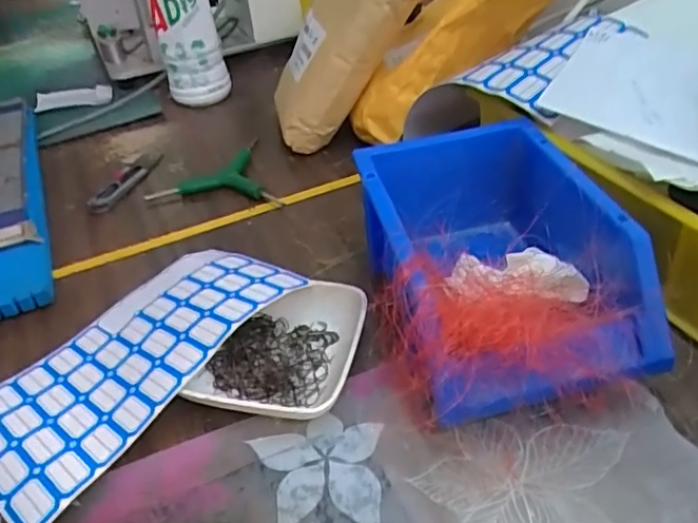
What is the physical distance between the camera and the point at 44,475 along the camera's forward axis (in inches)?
11.69

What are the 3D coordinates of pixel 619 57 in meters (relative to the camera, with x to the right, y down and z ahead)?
(0.183, -0.138, 0.405)

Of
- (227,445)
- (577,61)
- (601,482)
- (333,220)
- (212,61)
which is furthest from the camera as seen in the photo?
(212,61)

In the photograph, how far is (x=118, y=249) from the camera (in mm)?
460

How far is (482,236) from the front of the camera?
436 mm

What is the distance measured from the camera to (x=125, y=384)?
33.6cm

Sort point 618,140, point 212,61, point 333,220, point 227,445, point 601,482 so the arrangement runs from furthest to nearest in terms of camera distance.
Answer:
point 212,61 → point 333,220 → point 618,140 → point 227,445 → point 601,482

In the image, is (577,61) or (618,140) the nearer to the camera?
(618,140)

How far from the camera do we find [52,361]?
0.37m

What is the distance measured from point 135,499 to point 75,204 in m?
0.30

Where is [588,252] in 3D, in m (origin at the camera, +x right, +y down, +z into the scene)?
(0.124, -0.005, 0.310)

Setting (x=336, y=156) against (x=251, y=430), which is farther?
(x=336, y=156)

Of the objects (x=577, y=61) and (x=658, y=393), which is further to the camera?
(x=577, y=61)

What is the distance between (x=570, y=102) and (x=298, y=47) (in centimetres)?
26.9

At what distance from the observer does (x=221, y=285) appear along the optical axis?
381 millimetres

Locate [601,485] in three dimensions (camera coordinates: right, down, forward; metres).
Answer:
(0.118, 0.105, 0.281)

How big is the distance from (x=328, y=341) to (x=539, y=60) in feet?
0.81

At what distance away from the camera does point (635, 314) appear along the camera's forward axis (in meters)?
0.29

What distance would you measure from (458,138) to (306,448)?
217 millimetres

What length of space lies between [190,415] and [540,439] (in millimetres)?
182

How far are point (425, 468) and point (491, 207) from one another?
20.1cm

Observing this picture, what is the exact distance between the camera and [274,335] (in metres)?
0.37

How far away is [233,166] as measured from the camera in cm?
52.8
